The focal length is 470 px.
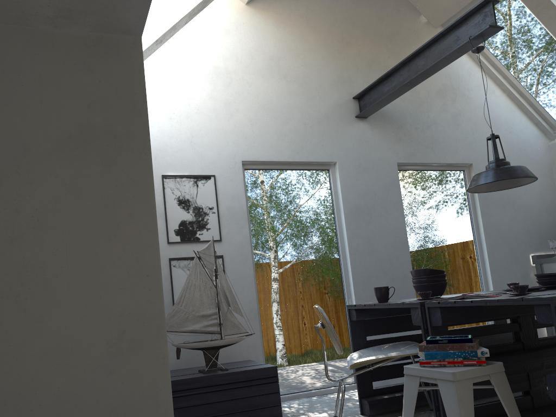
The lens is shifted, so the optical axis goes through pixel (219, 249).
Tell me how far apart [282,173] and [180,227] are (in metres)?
1.17

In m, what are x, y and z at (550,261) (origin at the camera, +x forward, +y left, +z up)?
(4.95, -3.45, -0.14)

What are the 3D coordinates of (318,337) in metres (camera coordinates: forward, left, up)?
(4.34, -0.90, -0.81)

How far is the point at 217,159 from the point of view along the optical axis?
13.7ft

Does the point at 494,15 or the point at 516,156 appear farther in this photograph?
the point at 516,156

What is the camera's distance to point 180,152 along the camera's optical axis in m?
4.07

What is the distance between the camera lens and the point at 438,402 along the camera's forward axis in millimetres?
2728

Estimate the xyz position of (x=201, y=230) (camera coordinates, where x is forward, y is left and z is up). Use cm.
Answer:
(402, 15, 16)

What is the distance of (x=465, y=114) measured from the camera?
5.14m

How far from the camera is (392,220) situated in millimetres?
4659

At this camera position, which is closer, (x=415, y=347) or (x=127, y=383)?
(x=127, y=383)

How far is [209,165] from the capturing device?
413 cm

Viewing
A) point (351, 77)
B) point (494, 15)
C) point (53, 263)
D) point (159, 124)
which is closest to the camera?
point (53, 263)

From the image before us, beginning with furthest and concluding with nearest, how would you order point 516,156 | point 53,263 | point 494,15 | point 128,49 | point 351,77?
point 516,156 → point 351,77 → point 494,15 → point 128,49 → point 53,263

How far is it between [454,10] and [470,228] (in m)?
2.26

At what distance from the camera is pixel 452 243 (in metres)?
4.94

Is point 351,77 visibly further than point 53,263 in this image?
Yes

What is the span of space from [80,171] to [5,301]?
0.61 meters

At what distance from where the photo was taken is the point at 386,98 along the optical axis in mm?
4267

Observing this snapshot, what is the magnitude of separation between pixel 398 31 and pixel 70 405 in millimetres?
4970

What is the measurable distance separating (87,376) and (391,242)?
3.55 metres

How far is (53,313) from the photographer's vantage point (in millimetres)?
1896

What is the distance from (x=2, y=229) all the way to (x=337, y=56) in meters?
3.96
